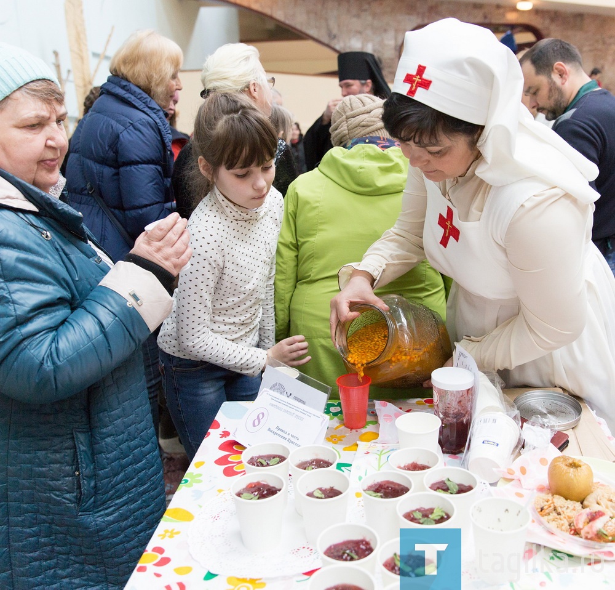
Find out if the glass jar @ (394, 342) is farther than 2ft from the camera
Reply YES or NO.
YES
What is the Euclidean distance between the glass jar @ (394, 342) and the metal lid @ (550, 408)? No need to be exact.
1ft
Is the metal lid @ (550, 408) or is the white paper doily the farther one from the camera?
The metal lid
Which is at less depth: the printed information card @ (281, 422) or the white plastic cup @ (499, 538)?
The white plastic cup
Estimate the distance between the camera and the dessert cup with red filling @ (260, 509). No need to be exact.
4ft
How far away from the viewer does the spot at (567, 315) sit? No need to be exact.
4ft
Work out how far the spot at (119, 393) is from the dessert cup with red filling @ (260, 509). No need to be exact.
1ft
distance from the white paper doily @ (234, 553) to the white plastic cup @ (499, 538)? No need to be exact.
1ft
